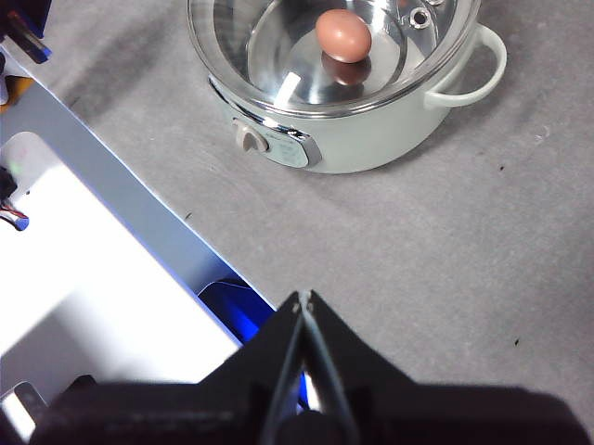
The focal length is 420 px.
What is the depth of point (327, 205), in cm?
43.9
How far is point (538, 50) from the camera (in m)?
0.442
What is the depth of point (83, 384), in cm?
43.0
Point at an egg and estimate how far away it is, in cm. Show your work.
Location: (343, 34)
Edge pixels: (316, 36), (370, 36)
Size in the image = 370 − 316 = 54 px
True size ≈ 5.1 cm
Distance from the camera = focal length × true size ÷ size in the image = 420 × 5.1 ÷ 54 = 39.7 cm
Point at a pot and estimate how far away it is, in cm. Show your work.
Location: (312, 111)
Edge pixels: (213, 86), (495, 86)
Size in the image = 495 − 213 = 282 px
True size ≈ 22.5 cm
Distance from the camera = focal length × true size ÷ size in the image = 420 × 22.5 ÷ 282 = 33.5 cm
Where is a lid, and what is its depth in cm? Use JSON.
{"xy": [256, 45], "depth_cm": 44.5}
